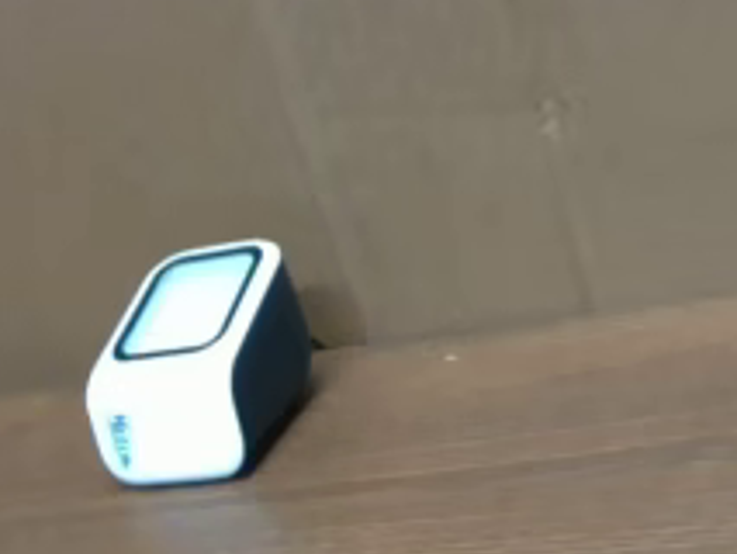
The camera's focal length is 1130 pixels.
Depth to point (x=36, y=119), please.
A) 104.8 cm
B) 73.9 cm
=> B
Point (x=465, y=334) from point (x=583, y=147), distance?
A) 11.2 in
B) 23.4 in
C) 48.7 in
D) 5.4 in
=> D
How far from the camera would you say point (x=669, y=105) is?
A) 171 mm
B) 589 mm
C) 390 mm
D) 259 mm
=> B
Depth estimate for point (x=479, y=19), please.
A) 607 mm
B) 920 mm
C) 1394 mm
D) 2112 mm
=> A
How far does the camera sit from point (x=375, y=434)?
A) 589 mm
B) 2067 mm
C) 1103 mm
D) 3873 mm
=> A
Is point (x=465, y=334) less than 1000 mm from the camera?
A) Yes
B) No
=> A
